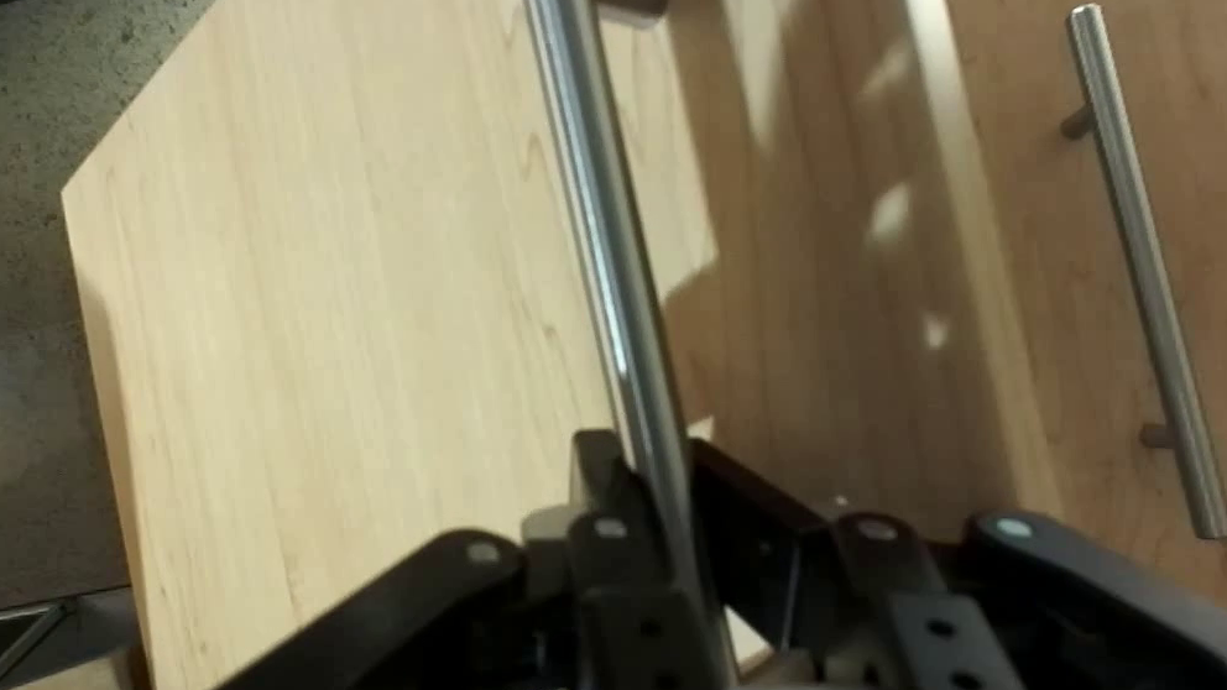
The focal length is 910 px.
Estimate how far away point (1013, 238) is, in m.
0.370
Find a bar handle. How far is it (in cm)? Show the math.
Location: (1101, 119)
Endpoints: (1068, 18), (1202, 538)
Apparent size = sqrt((1202 - 1068)^2 + (538 - 18)^2) = 537 px
Actual size ≈ 20.0 cm
Depth = focal length * actual size / apparent size = 910 * 20.0 / 537 = 33.9 cm
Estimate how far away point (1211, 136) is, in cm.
35.3
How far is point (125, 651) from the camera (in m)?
0.445
